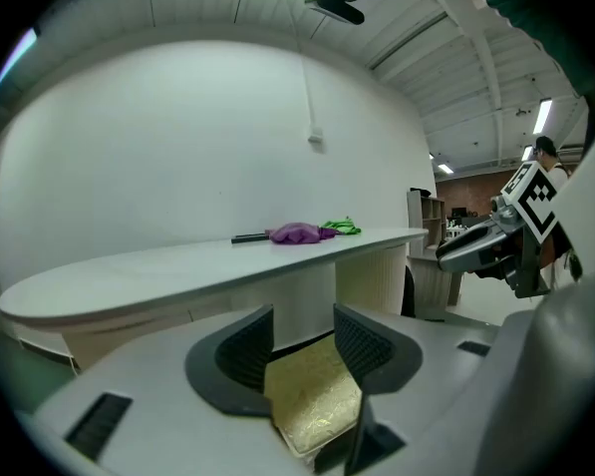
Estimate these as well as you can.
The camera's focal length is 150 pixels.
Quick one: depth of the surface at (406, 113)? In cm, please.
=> approx. 128.2 cm
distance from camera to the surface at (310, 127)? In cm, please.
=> approx. 77.2 cm
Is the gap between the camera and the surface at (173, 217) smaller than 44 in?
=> yep
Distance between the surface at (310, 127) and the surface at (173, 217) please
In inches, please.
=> approx. 34.3 in
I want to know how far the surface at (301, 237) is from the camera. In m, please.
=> approx. 0.359 m
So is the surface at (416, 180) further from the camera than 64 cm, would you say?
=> yep
